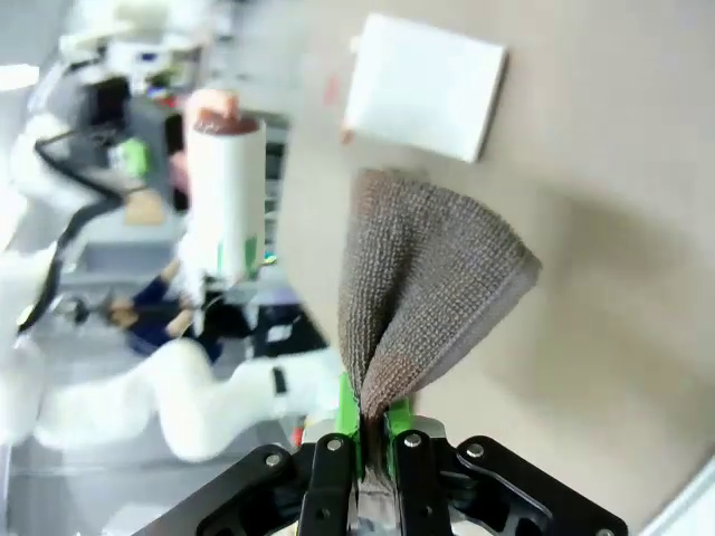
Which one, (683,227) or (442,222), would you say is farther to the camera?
(683,227)

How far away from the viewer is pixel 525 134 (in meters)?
0.292

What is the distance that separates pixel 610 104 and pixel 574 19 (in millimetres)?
77

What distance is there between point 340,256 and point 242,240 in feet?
1.026

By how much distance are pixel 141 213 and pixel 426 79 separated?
284.6 cm

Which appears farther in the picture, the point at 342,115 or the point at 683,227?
the point at 342,115

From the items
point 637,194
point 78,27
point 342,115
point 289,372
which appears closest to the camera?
point 637,194

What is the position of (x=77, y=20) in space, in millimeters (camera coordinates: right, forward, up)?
(-3030, 2988, 2760)

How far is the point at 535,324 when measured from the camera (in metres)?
0.295

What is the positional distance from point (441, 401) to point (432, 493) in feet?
1.087

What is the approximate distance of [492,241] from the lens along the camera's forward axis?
4.11 inches

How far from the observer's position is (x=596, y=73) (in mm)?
229

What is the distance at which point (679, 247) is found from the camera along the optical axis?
19.2cm

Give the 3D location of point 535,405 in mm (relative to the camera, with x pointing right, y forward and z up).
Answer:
(141, 293, -103)

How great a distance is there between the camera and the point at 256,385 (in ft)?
2.181

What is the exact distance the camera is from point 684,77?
0.171 m

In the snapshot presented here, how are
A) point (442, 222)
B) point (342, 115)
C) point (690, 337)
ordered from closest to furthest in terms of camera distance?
point (442, 222) < point (690, 337) < point (342, 115)

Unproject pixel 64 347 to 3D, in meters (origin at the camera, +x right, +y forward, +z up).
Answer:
(-2.949, 3.299, -0.718)

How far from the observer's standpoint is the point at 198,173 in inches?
9.26

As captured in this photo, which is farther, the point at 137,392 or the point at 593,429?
the point at 137,392

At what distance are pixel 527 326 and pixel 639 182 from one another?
0.141 m

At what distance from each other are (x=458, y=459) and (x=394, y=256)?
0.185 ft

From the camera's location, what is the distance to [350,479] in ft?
0.276
